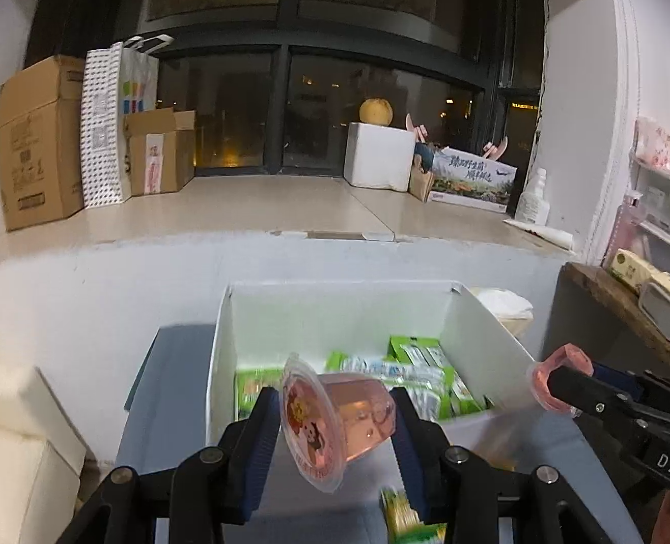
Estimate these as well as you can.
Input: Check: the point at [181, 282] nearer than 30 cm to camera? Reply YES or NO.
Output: NO
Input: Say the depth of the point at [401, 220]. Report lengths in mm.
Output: 584 mm
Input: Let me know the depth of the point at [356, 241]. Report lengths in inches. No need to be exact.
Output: 19 in
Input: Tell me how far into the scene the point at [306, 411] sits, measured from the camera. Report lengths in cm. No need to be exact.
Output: 10 cm
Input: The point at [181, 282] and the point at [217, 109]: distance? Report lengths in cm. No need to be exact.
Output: 66 cm
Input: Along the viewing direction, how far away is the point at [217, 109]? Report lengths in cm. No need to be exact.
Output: 82 cm
